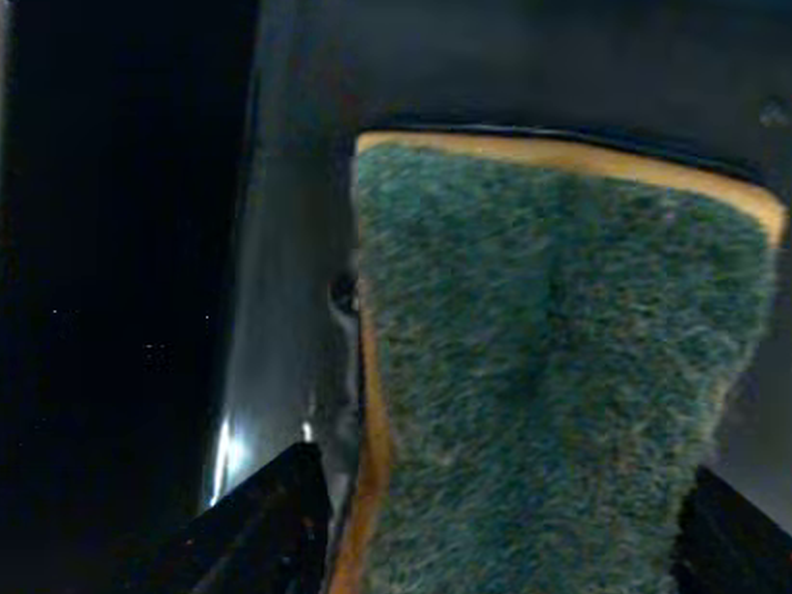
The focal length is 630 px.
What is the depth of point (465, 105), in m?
0.10
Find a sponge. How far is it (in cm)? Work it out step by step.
Location: (569, 257)
Edges: (364, 366), (728, 388)
Apparent span = √((728 - 364)² + (388 - 366)²) = 365 px
Actual span ≈ 4.6 cm
Depth = focal length × actual span / apparent span = 630 × 4.6 / 365 = 7.9 cm
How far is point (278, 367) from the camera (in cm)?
10.5
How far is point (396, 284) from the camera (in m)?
0.08
